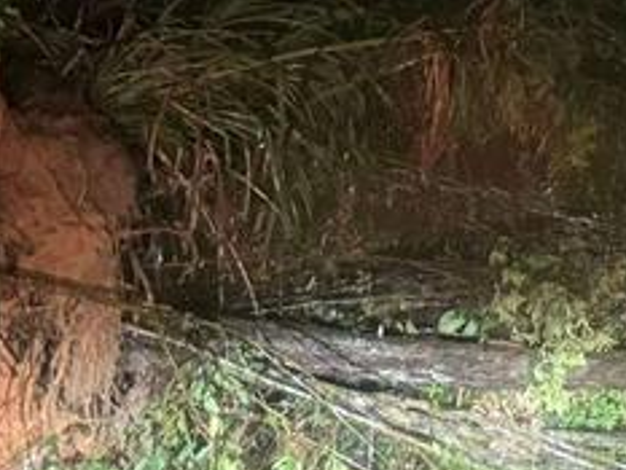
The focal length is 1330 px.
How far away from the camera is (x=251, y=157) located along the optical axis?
8.84m

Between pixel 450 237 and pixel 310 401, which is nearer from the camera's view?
pixel 310 401

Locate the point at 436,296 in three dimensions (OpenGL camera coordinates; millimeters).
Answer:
(820, -409, -8809)

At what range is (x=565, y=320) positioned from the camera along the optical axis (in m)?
8.27

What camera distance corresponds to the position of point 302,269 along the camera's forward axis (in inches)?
352

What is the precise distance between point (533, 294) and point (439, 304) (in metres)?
0.69

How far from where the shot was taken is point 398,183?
376 inches

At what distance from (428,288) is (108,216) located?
2.11 metres

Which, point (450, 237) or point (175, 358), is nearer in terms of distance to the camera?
point (175, 358)

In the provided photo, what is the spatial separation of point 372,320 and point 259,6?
2.15 metres

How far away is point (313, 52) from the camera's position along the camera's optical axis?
28.7ft

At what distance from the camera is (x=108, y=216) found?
326 inches

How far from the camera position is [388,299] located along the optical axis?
881 cm

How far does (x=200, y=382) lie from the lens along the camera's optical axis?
7.94 m

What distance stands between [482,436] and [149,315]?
215cm

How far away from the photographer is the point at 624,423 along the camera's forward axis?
9.16m

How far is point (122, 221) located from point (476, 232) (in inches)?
103

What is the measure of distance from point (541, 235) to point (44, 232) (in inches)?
139

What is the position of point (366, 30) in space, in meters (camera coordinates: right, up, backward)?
(0.37, 1.36, -8.99)

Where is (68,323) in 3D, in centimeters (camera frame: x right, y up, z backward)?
(-141, -52, -794)
